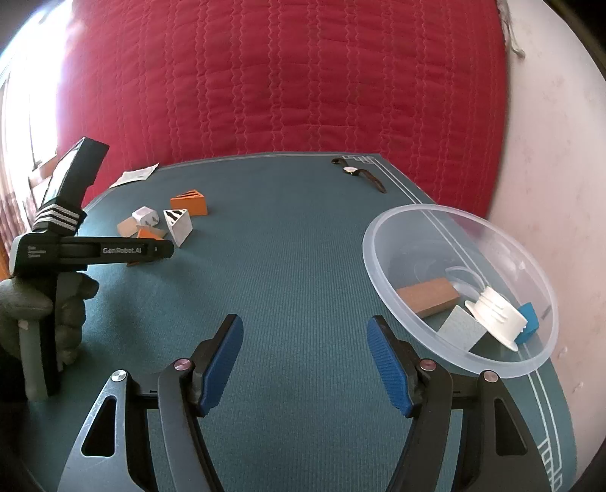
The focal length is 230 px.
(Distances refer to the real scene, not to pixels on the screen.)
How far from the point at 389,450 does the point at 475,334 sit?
93mm

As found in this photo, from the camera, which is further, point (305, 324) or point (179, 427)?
point (305, 324)

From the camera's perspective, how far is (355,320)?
0.175 metres

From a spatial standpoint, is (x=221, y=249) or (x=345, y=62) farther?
(x=345, y=62)

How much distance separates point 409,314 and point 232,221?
24.0cm

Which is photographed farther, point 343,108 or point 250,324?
point 343,108

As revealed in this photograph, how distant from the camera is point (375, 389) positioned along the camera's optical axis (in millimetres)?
131

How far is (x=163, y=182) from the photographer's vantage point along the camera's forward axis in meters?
0.451

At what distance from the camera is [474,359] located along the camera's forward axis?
103 mm

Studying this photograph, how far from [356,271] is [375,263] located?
47 millimetres

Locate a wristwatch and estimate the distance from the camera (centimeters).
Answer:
(357, 172), 42.5 centimeters

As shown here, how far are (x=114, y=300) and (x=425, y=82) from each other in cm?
80.4

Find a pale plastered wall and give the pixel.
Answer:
(549,159)

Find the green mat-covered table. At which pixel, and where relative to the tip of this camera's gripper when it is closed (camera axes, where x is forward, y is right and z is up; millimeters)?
(288,242), offset (127, -17, 53)

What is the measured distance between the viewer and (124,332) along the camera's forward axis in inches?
6.12

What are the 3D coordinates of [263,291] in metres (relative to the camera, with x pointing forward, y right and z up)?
(0.201, -0.034, -0.029)

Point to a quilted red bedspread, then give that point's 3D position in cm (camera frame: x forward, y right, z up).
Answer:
(284,83), at (47.8, -4.7, 44.7)

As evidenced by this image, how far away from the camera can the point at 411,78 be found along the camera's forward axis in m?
0.449

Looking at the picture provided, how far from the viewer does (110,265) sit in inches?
8.86

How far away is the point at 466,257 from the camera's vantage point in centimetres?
23.3

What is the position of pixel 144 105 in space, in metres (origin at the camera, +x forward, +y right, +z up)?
(0.459, -0.468, 0.451)
